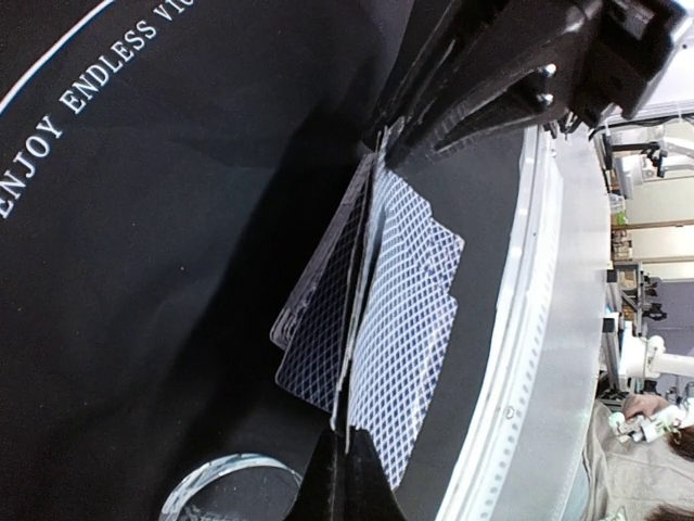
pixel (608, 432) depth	66.2 cm
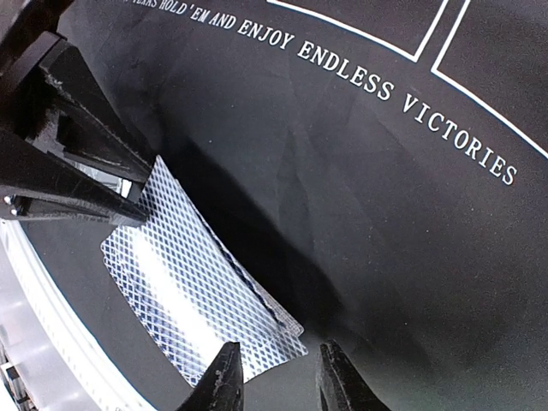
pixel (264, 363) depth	11.0 cm
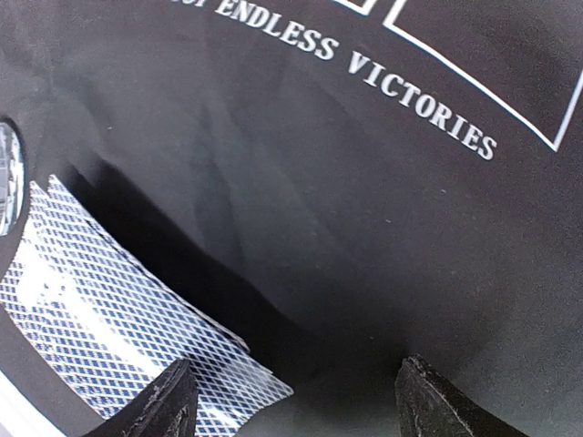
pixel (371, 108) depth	8.3 cm
